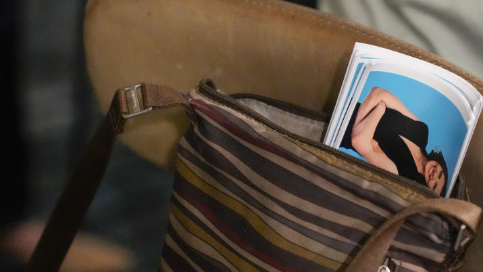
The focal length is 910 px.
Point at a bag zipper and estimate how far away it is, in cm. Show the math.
Position in the image: (248, 111)
Edges: (200, 82), (439, 196)
Span in pixels = √((439 − 200)² + (196 − 82)²) = 265 px
True span ≈ 24.1 cm
Depth = focal length × true span ÷ span in pixels = 910 × 24.1 ÷ 265 = 82.8 cm
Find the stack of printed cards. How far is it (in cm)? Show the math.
Position in the image: (404, 116)
Edges: (342, 82), (465, 151)
Span in pixels = √((465 − 342)² + (151 − 82)²) = 141 px
True span ≈ 12.2 cm
Depth = focal length × true span ÷ span in pixels = 910 × 12.2 ÷ 141 = 78.7 cm
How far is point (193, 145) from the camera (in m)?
0.867
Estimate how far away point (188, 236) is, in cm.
87.7
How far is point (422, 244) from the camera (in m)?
0.766
